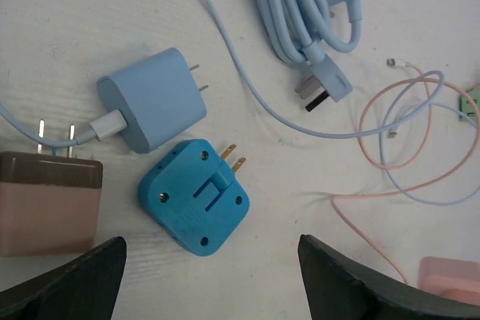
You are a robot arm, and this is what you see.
- How much more forward travel do the fingers need to be level with the adapter at (191, 193)? In millimeters, please. Tell me briefly.
- About 41 mm, forward only.
- Q: lateral offset of the adapter at (191, 193) from the end effector's fingertips. In millimeters, please. Tell me briefly.
- Approximately 14 mm to the left.
